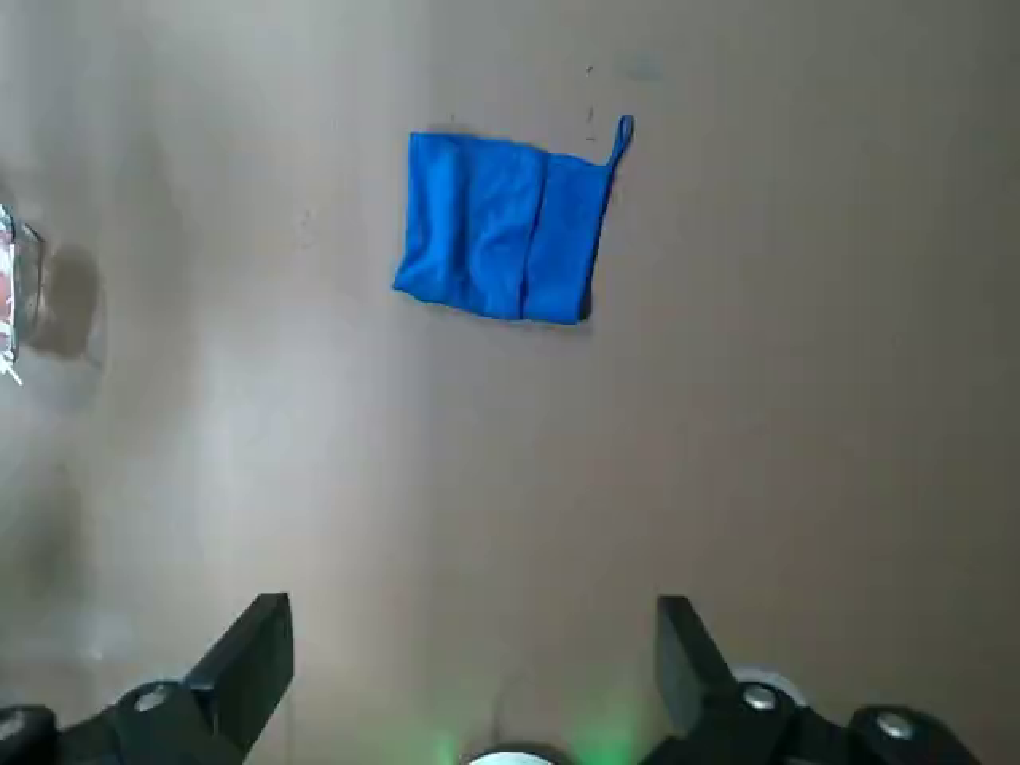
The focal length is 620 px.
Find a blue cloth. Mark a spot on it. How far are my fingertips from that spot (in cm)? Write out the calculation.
Where the fingertips would meet: at (478, 601), depth ≈ 15.6 cm
Blue cloth: at (504, 215), depth ≈ 54.0 cm
Ahead = object depth - fingertip depth = 54.0 - 15.6 = 38.4 cm
Right of the fingertips ≈ 0.2 cm
Down from the fingertips ≈ -20.3 cm
Total distance = √(ahead² + right² + down²) = √(38.4² + 0.2² + (-20.3)²) = 43.4 cm
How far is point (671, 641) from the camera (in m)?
0.122
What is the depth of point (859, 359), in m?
0.561
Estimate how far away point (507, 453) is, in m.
0.590
